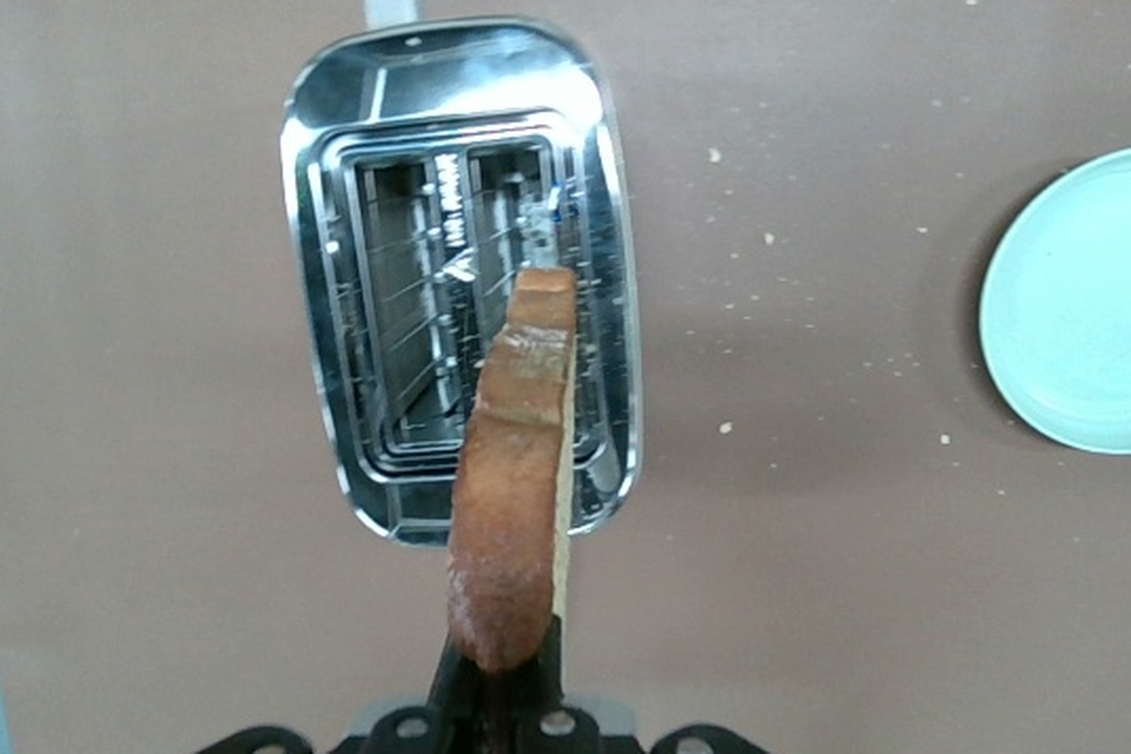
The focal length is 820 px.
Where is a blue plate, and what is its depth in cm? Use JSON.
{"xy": [1104, 284], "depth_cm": 53.0}
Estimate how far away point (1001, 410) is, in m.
0.557
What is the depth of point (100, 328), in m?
0.580
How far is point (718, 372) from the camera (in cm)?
56.2
